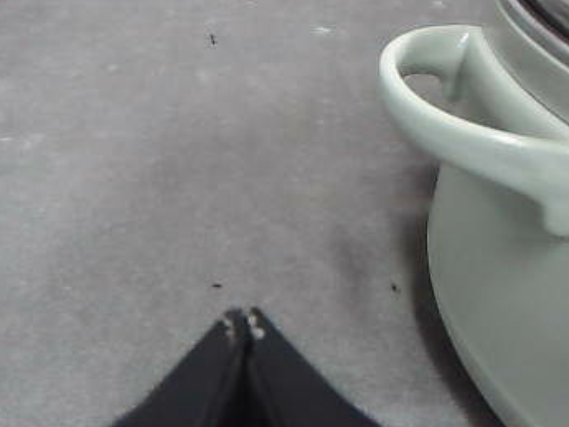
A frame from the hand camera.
camera to the spot at pixel [173, 206] distance pls
Answer:
approx. 35.1 cm
Distance of the spot at pixel [325, 305] from the lens?
Answer:
approx. 30.2 cm
Is the spot at pixel [23, 132] or the spot at pixel [413, 299] the nearer one?
Answer:
the spot at pixel [413, 299]
Any idea how far the spot at pixel [404, 4] is from the spot at pixel [91, 150]?
Answer:
approx. 27.8 cm
